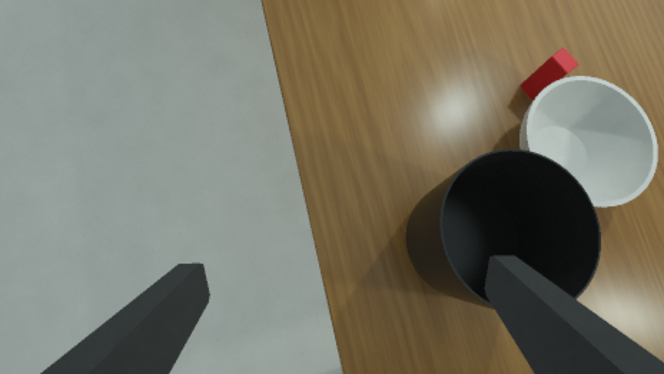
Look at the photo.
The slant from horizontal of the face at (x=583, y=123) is 45°.
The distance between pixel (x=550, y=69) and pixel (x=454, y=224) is 19 centimeters.
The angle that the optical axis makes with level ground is 75°.
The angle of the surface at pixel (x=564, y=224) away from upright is 0°.
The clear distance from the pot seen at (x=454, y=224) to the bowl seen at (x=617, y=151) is 2 centimeters.
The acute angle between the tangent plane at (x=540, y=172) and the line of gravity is 0°.
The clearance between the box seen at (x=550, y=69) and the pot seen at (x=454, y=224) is 13 centimeters.
